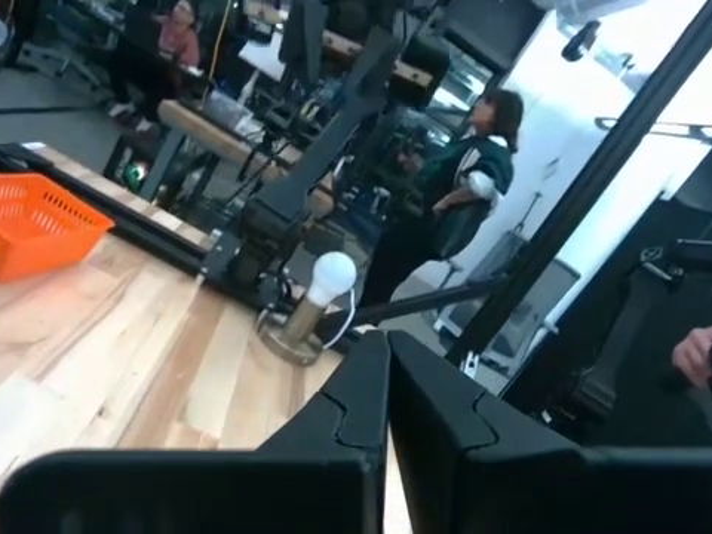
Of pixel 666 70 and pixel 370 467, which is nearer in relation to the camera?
pixel 370 467

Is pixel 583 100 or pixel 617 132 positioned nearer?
pixel 617 132

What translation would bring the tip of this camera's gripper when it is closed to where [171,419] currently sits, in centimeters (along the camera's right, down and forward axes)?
(-17.5, 11.7, 31.8)

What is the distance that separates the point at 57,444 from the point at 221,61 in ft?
12.418

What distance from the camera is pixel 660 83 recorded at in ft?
2.143

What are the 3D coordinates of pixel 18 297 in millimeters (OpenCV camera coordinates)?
(-322, 29, 447)

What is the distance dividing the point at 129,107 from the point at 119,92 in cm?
16.5

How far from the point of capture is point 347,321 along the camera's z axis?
717mm

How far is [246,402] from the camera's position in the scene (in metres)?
0.509

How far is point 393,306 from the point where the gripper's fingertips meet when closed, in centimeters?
63.2

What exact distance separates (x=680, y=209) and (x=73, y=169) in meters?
2.855

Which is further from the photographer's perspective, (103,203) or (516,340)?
(516,340)

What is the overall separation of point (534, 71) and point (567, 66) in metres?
0.253

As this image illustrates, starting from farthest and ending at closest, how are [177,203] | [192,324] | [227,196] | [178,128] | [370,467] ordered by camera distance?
[227,196], [177,203], [178,128], [192,324], [370,467]

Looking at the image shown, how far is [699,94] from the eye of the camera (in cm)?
317.2

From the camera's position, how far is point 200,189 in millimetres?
2958

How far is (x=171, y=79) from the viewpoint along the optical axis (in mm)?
3667

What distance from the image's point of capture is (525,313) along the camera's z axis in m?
2.619

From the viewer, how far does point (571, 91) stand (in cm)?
391.8

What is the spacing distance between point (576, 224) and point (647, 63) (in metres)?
3.727

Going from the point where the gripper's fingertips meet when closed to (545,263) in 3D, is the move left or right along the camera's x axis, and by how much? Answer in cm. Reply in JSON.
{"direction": "right", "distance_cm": 26.9}

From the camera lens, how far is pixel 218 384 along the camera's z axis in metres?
0.510

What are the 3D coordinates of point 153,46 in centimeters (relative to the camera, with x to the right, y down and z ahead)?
(-154.2, -167.4, 360.9)

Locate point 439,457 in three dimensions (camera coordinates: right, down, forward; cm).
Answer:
(1.2, 2.7, 6.9)

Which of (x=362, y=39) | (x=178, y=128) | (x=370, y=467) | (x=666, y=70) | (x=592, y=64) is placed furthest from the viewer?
(x=592, y=64)

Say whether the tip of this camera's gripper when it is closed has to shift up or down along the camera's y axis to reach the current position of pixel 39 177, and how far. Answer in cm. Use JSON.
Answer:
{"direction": "up", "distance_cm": 12.6}

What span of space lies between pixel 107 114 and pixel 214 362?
4.362 metres
